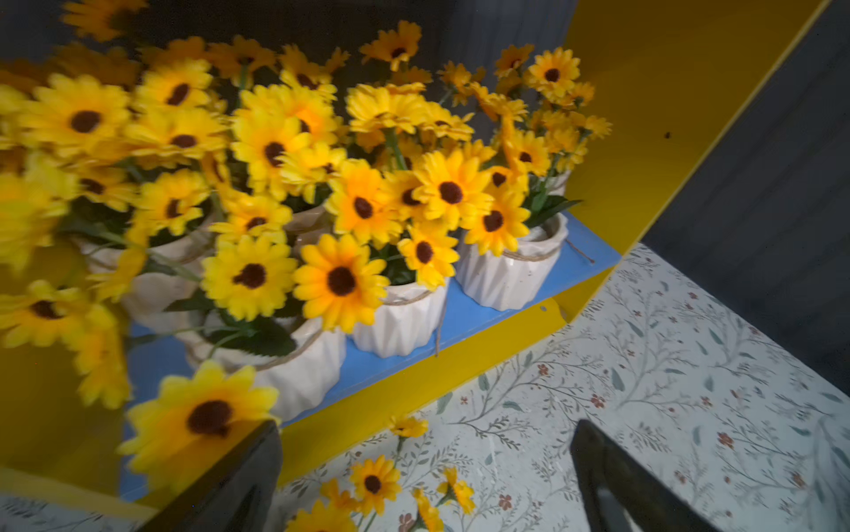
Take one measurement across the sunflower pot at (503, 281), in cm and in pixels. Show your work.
True size ≈ 9.1 cm
Opposite edges: (461, 285), (559, 255)
Size in pixels = sqrt((559 - 461)^2 + (285 - 255)^2) = 102 px
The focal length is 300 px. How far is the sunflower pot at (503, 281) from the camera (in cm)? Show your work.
Depth = focal length * true size / size in pixels = 300 * 9.1 / 102 = 26.8 cm
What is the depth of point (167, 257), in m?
0.19
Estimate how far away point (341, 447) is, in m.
0.32
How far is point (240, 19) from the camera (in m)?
0.35
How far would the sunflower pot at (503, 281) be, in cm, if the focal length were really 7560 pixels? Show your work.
Depth = focal length * true size / size in pixels = 7560 * 9.1 / 102 = 674.5 cm
